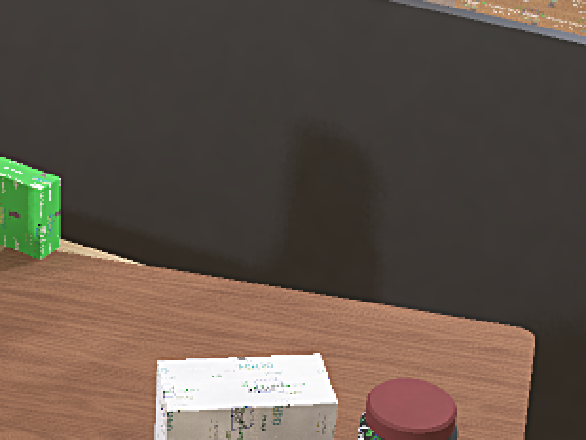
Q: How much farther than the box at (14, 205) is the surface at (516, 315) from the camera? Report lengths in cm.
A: about 27cm
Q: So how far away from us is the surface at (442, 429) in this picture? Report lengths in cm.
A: about 105cm
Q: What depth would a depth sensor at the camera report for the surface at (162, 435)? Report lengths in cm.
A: about 120cm
